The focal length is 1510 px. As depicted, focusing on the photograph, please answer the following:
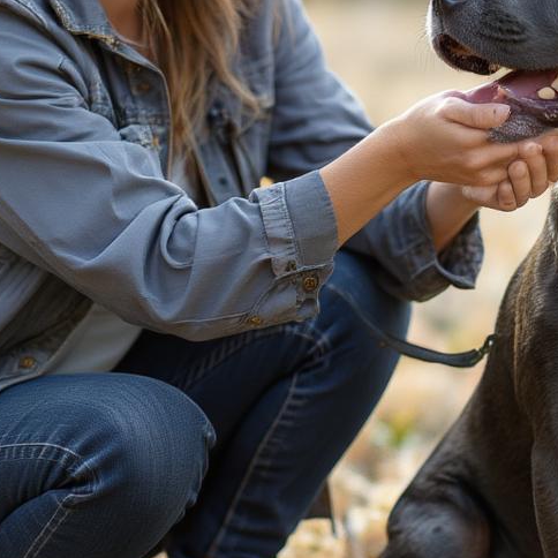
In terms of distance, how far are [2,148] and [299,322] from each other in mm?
778

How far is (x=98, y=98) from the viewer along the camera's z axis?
310 centimetres

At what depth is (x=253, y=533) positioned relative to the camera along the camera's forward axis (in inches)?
135

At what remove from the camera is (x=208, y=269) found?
9.11 feet

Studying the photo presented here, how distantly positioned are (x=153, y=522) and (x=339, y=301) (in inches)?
27.7

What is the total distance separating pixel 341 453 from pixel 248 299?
83 cm

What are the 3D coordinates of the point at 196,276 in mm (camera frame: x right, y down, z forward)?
(-151, -6, 2778)

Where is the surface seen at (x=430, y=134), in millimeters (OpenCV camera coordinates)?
(273, -261, 2701)

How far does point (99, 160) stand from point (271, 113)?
2.92 feet

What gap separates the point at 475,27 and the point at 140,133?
0.78 m

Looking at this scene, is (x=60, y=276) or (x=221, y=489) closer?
(x=60, y=276)

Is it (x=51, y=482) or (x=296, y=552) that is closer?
(x=51, y=482)

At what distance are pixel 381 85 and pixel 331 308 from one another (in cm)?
739

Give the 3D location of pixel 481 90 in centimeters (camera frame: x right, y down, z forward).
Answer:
(38, -36, 282)

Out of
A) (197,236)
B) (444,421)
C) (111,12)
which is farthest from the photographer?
(444,421)

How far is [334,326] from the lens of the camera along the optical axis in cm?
337

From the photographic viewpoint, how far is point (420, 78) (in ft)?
35.5

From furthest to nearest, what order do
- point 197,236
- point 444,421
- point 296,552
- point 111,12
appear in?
point 444,421 → point 296,552 → point 111,12 → point 197,236

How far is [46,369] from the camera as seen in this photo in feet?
10.2

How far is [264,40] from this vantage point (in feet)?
11.7

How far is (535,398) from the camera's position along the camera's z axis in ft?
9.48

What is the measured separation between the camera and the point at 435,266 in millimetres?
3370
